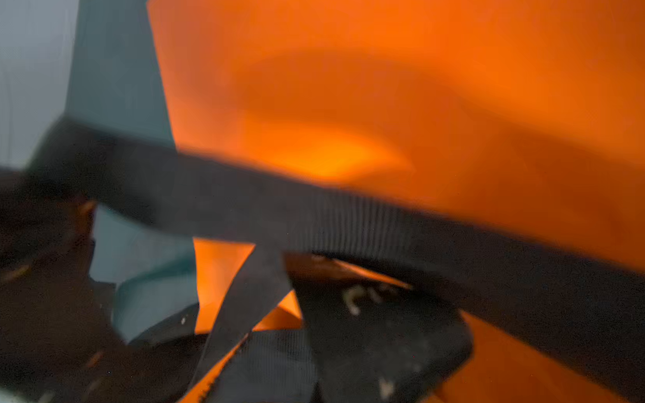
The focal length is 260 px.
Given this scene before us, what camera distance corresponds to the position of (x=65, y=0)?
44.0cm

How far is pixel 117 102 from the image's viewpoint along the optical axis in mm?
294

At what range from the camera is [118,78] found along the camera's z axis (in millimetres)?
297

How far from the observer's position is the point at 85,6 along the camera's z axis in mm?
429

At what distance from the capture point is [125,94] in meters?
0.28

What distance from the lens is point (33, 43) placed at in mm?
426

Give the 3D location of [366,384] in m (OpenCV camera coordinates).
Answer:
(0.010, 0.036, 0.057)

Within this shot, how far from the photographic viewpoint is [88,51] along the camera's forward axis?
15.49 inches

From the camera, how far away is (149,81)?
24.0cm

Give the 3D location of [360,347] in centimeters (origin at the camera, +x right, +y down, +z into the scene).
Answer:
(0.9, 3.1, 6.1)

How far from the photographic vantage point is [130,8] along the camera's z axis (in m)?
0.29
